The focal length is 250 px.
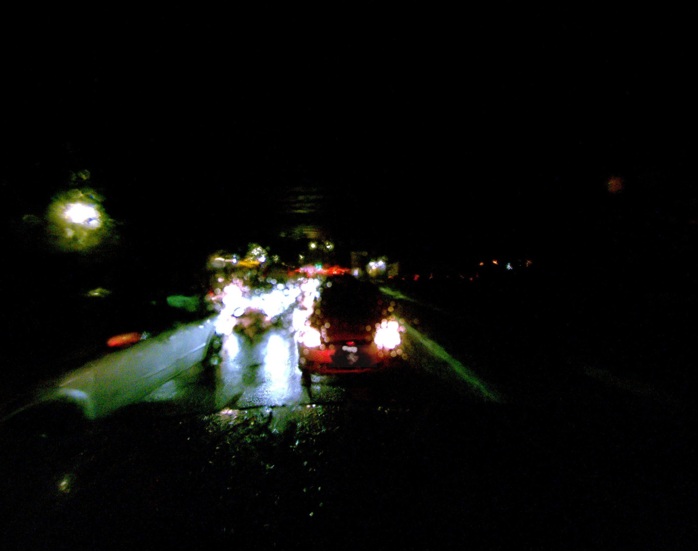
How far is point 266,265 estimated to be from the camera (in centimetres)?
1716

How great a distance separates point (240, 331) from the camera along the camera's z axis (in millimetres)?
7888

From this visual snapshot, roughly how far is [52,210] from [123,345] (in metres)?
12.4

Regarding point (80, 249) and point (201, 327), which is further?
point (80, 249)

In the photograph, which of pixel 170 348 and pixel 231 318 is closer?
pixel 170 348

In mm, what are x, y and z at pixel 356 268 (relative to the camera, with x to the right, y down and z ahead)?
(1351, -1925, 49803)

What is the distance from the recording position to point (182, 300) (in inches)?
158

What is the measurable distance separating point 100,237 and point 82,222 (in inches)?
39.4

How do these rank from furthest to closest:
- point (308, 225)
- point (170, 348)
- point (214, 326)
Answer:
1. point (308, 225)
2. point (214, 326)
3. point (170, 348)

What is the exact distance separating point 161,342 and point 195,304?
1123 millimetres

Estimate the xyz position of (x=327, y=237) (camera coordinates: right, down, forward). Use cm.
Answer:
(-212, -366, 2236)

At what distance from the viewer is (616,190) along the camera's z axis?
8.98 ft

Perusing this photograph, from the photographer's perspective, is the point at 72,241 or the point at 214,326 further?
the point at 72,241

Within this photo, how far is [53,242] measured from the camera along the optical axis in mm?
9915

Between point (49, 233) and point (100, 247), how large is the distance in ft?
6.94

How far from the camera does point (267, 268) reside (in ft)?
56.8

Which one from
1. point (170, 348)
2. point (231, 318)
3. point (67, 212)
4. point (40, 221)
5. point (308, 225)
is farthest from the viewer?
point (308, 225)

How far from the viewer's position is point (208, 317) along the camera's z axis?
438 cm

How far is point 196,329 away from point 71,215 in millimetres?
12315

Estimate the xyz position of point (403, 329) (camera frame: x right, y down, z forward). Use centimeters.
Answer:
(152, 148, 704)

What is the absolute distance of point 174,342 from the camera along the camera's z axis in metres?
3.33

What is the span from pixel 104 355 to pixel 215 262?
72.8 ft

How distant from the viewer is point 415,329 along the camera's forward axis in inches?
265
